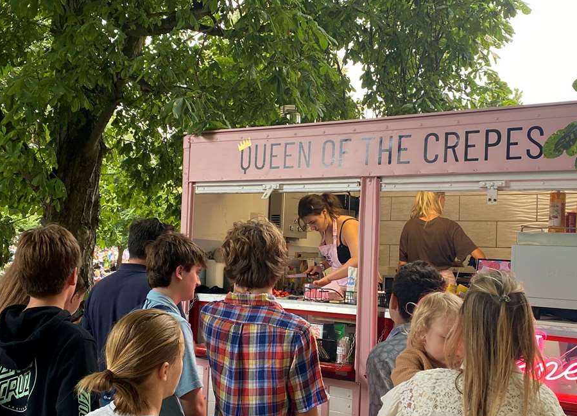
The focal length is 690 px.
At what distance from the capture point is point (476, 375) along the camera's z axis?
6.36ft

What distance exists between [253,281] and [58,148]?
6.18 meters

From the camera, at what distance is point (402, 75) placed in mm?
8395

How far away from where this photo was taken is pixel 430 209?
6.17 meters

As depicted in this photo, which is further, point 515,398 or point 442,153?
point 442,153

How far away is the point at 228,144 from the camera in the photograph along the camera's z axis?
5065 millimetres

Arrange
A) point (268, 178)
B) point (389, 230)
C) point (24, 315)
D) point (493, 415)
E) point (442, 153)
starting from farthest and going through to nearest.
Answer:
point (389, 230), point (268, 178), point (442, 153), point (24, 315), point (493, 415)

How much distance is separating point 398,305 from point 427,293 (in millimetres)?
152

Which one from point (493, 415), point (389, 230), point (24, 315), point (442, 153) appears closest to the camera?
point (493, 415)

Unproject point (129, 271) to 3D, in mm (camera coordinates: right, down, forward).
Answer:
(-813, 328, 3517)

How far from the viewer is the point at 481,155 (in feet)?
12.8

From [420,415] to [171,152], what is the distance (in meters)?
7.43

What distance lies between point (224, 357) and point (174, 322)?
57 cm

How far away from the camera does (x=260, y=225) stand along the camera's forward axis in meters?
2.73

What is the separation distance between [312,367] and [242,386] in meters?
0.27

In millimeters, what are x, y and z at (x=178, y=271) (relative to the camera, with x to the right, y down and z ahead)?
(-485, 280, 3022)

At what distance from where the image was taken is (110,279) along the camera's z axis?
3.48 metres

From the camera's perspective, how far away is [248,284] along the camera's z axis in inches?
105

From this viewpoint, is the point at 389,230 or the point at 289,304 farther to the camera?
the point at 389,230

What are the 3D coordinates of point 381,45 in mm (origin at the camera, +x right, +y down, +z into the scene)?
(1138, -1972, 8474)

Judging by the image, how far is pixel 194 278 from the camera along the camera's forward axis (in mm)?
3109

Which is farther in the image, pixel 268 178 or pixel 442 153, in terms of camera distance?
pixel 268 178

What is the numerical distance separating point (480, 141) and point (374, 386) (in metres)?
1.63
